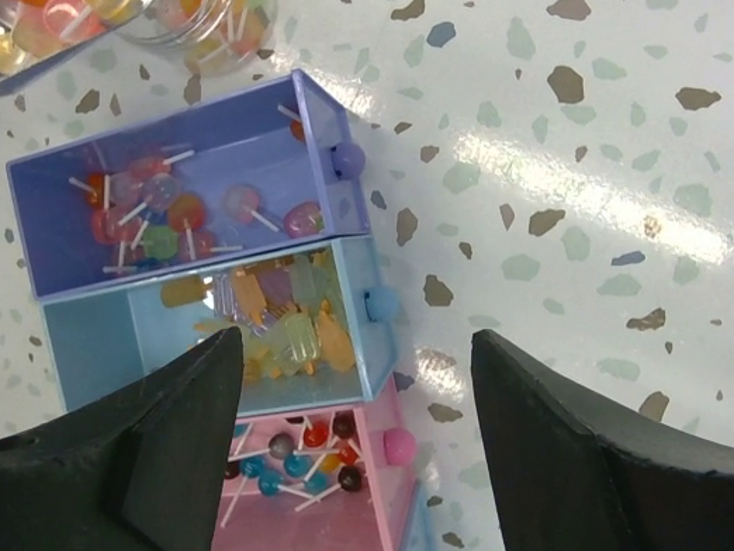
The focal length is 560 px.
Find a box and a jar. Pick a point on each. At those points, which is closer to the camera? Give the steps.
Box: at (246, 166), depth ≈ 32.2 cm
Jar: at (210, 20), depth ≈ 28.2 cm
Depths: 28.2 < 32.2
Closer to the camera: jar
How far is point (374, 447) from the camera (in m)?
0.254
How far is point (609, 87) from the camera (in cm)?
27.9
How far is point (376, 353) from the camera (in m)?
0.267
